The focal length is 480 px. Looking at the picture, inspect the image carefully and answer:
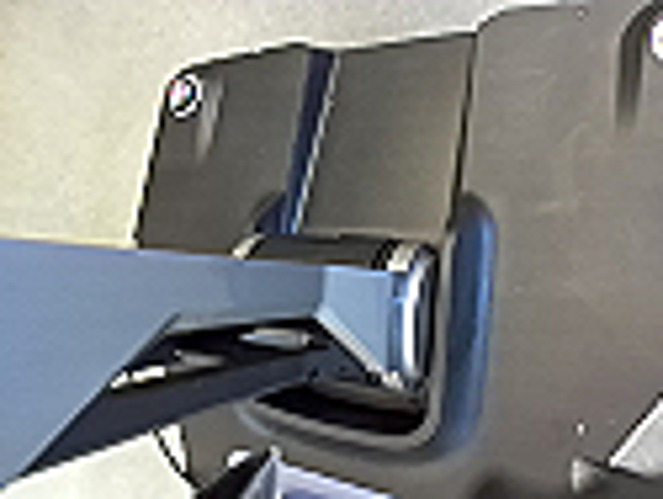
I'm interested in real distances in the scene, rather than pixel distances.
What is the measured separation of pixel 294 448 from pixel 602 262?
12.32 inches

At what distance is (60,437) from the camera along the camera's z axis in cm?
15.9

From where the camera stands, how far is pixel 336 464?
0.417m

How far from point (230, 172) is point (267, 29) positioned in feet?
1.528

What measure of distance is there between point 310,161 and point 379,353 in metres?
0.280

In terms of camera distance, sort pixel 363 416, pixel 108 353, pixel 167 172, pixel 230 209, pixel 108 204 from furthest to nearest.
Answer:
pixel 108 204 > pixel 167 172 > pixel 230 209 > pixel 363 416 > pixel 108 353

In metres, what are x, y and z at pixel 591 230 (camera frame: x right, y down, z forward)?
(0.207, -0.015, 0.370)

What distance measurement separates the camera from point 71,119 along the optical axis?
3.836ft

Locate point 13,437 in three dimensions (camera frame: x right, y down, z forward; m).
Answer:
(-0.091, 0.055, 0.144)

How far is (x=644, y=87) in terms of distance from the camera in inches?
14.58

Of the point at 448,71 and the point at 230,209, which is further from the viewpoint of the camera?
the point at 230,209

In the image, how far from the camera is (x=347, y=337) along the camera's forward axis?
1.005 feet

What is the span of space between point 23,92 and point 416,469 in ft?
4.453

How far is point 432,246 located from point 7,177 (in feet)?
4.209

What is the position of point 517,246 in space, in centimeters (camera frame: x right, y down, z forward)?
(15.4, -0.2, 38.9)

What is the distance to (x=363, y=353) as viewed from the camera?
32.3 cm

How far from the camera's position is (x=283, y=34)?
88.5 centimetres

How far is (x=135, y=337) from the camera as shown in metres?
0.175

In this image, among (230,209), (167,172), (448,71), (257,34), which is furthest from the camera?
(257,34)

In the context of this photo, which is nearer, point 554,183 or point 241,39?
point 554,183

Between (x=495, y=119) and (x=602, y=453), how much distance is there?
28.2 centimetres

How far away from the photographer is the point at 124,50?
1.093 m

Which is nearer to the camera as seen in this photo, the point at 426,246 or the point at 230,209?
the point at 426,246
